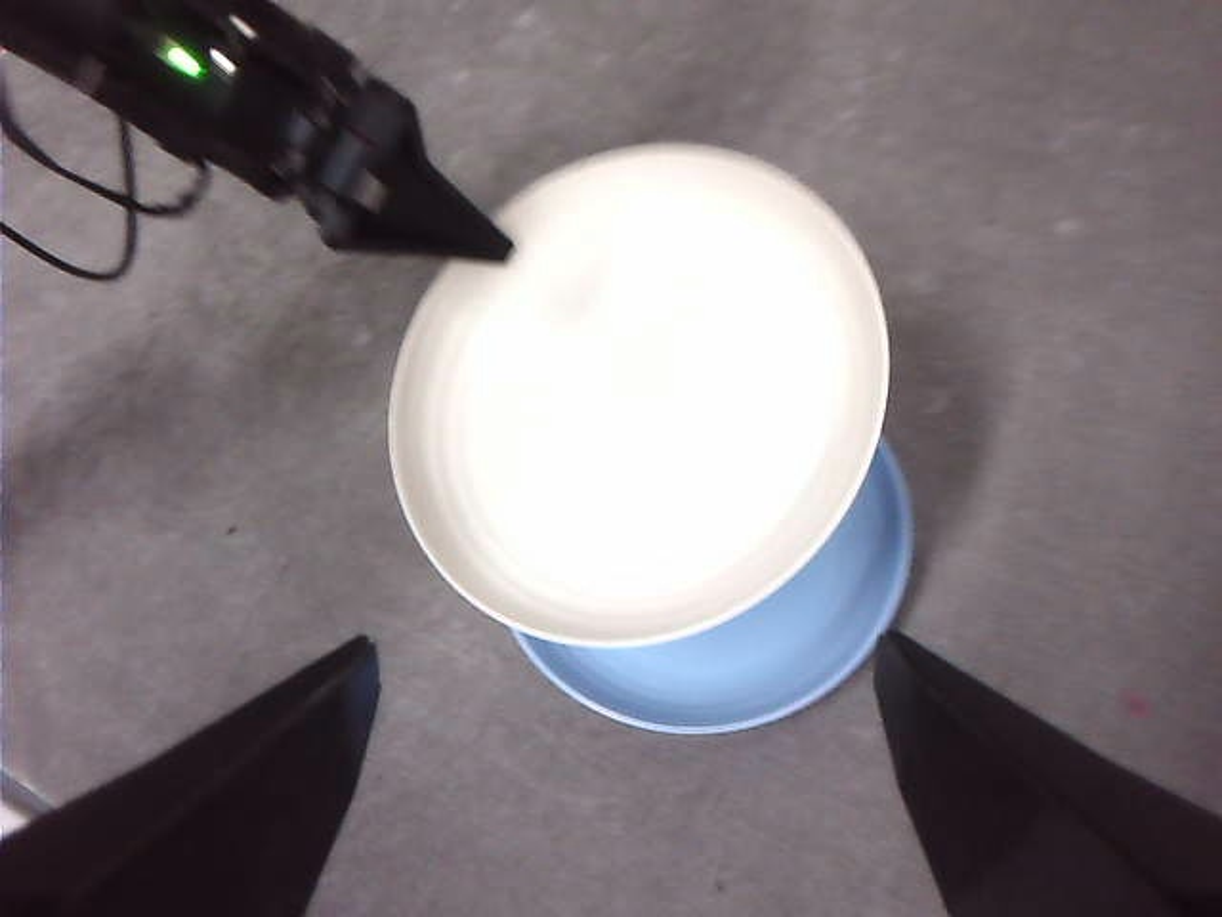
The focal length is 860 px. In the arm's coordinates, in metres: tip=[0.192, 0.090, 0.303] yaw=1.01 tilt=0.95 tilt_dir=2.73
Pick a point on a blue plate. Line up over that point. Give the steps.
Blue plate: pixel (764, 652)
Spot straight below the gripper: (752, 888)
Gap right in the picture ≈ 0.013 m
Gap up in the picture ≈ 0.096 m
Picture right, in the arm's axes = (cos(yaw), sin(yaw)) = (cos(1.01), sin(1.01)) = (0.532, 0.847)
Picture up, in the arm's axes = (-sin(yaw), cos(yaw)) = (-0.847, 0.532)
Move = gap right × picture right + gap up × picture up = 0.013 × (0.532, 0.847) + 0.096 × (-0.847, 0.532) = (-0.074, 0.062) m
Goal = tip + move = (0.192, 0.090) + (-0.074, 0.062) = (0.118, 0.152) m
Length of the move = √((-0.074)² + 0.062²) = 0.097 m
Lined up before moving (within 0.02 m)? 0.097 ≥ 0.02, so no
